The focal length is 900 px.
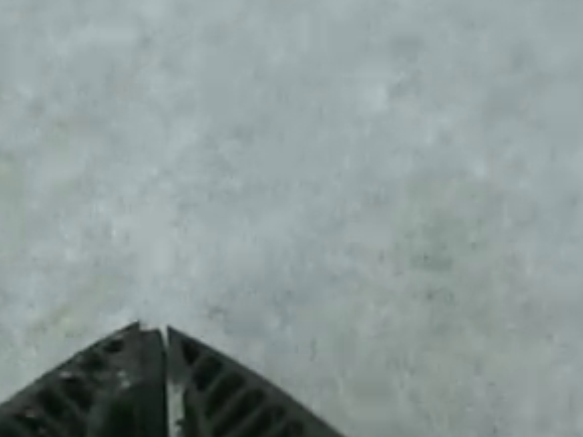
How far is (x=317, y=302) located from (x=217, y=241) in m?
0.028

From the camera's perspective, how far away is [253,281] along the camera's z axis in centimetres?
21.0

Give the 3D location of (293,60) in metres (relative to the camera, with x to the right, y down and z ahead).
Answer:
(0.000, -0.042, 0.241)

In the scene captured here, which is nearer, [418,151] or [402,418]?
[402,418]

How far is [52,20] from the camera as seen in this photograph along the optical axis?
0.222 m

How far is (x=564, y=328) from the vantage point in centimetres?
23.5

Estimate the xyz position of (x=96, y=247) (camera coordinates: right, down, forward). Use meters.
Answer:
(-0.044, 0.006, 0.200)

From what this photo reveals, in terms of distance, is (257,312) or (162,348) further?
(257,312)

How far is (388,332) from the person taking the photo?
217 mm

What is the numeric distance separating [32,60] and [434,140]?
10.7 cm

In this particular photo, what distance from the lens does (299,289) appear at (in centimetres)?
21.4

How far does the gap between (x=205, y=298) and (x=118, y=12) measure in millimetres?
79

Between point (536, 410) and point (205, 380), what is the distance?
0.407 feet

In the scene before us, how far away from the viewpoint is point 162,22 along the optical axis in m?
0.232

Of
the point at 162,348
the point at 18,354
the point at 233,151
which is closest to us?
the point at 162,348

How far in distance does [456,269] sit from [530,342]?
0.025m

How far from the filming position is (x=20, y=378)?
7.18 inches

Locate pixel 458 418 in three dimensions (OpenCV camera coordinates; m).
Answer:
(0.039, 0.047, 0.213)

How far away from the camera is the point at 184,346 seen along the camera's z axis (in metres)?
0.126

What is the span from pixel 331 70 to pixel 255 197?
0.046 meters

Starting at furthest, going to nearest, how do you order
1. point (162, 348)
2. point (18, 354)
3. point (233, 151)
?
1. point (233, 151)
2. point (18, 354)
3. point (162, 348)

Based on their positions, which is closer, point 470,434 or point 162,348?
point 162,348

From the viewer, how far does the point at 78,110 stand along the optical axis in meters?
0.214
